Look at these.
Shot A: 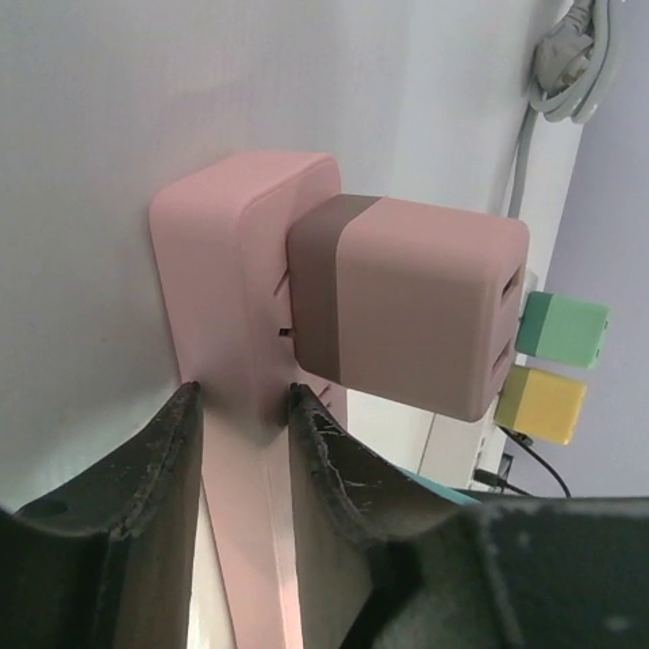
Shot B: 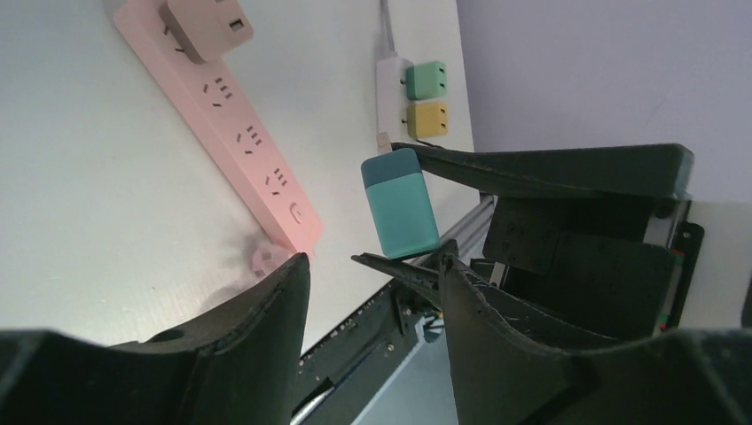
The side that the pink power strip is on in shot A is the left.
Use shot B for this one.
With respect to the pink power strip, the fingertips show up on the right side of the frame.
